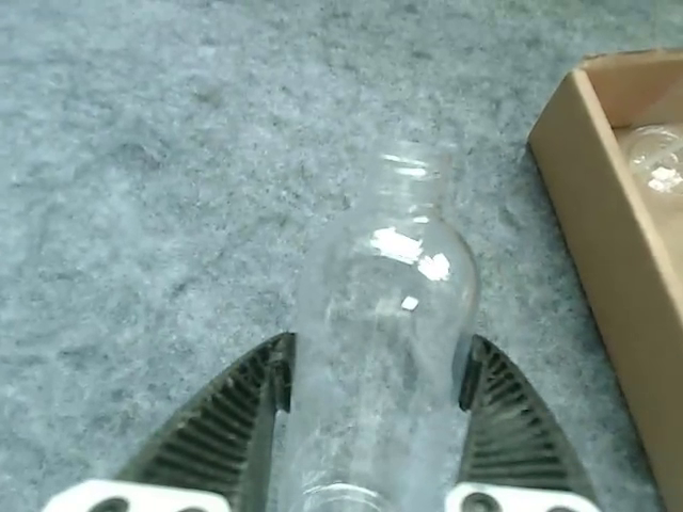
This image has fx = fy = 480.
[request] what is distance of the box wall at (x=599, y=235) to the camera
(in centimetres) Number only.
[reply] 16.5
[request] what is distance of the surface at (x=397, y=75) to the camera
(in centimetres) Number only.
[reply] 21.2
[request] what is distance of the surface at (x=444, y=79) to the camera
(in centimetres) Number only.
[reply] 21.3
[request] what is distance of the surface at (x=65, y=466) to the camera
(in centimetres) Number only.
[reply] 14.8
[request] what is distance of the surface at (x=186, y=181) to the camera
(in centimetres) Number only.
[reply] 18.5
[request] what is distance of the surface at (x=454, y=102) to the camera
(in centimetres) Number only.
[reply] 20.9
